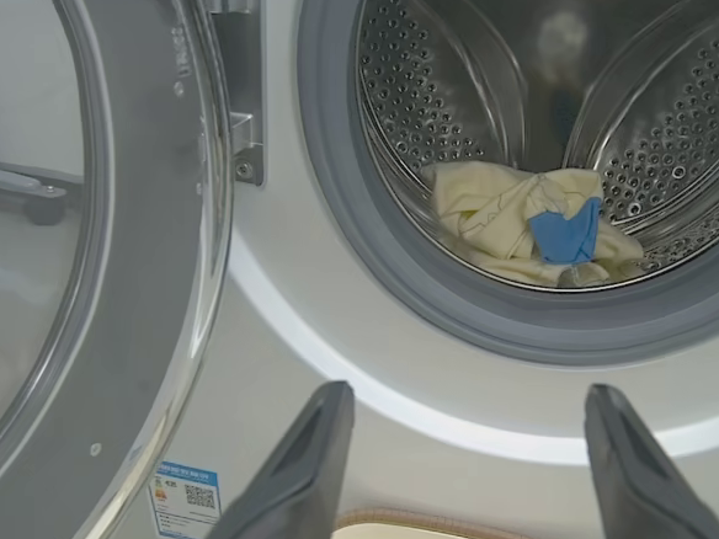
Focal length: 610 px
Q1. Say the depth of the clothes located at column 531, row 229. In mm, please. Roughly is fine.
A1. 478

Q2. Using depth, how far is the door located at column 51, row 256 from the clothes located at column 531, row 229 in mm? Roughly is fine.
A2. 340

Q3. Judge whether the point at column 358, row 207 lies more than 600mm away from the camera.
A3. Nope.

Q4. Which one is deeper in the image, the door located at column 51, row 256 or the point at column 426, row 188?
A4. point at column 426, row 188

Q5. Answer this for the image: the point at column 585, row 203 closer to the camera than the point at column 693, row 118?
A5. Yep.

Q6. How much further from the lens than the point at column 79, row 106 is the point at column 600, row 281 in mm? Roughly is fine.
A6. 250

